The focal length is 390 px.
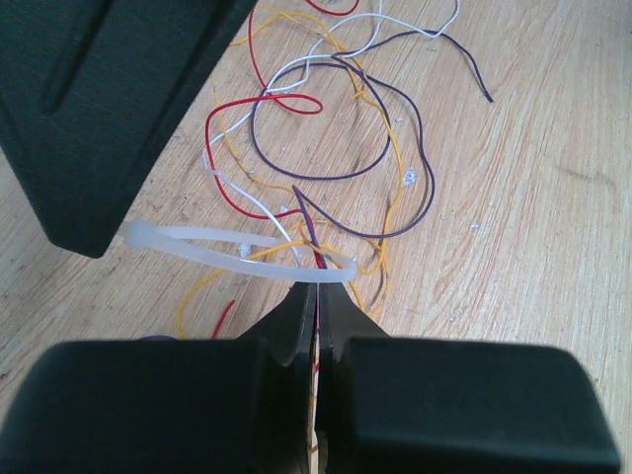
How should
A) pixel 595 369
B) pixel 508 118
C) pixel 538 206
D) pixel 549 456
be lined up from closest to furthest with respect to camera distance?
pixel 549 456 → pixel 595 369 → pixel 538 206 → pixel 508 118

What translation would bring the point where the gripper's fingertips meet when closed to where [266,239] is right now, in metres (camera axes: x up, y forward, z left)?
(0.017, 0.084, 0.024)

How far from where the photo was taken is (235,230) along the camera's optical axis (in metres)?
0.238

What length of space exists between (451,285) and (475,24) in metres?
0.219

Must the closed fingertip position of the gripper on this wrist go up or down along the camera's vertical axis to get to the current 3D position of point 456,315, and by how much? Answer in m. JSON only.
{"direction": "down", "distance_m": 0.027}

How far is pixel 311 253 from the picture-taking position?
0.767 ft

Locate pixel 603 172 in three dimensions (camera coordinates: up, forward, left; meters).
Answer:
(0.045, 0.263, -0.198)

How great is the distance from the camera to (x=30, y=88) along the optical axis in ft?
0.259

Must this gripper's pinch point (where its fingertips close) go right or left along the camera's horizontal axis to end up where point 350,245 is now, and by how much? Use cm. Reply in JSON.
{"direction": "right", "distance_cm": 2.7}

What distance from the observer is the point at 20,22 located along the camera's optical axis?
74 millimetres

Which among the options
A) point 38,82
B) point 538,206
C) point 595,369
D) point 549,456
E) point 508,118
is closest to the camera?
point 549,456

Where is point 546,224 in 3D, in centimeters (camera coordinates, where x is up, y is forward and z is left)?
(0.9, 24.8, -14.8)

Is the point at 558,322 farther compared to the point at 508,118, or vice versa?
the point at 508,118

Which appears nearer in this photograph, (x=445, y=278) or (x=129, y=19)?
(x=129, y=19)

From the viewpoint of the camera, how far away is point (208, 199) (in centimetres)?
24.4

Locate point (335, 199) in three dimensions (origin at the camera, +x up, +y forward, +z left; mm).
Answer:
(24, 248, -12)

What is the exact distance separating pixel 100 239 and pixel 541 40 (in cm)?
34.8

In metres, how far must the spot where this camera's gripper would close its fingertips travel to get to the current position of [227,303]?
0.087

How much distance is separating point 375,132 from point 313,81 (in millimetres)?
61

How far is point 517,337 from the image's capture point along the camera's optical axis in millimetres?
222

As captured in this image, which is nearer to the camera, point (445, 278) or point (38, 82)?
point (38, 82)

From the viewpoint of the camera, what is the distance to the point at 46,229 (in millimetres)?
92

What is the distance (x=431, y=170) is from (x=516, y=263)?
0.080 meters

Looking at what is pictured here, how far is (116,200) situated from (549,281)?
0.786 ft

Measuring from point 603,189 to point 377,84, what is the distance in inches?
6.72

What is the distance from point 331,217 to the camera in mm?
243

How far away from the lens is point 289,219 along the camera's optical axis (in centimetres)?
24.2
